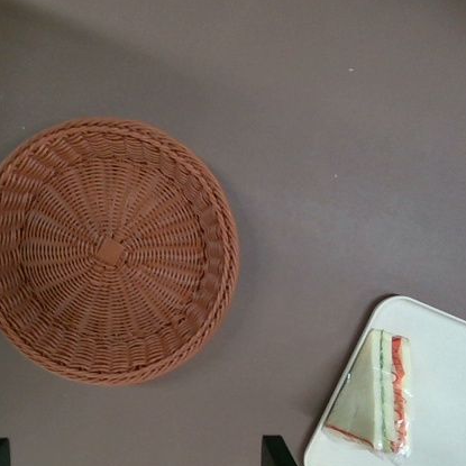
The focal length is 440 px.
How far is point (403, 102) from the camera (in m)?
0.500
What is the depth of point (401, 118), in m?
0.503
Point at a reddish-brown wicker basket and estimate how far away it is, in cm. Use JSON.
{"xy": [107, 240], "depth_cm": 51.3}
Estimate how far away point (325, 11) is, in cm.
48.8
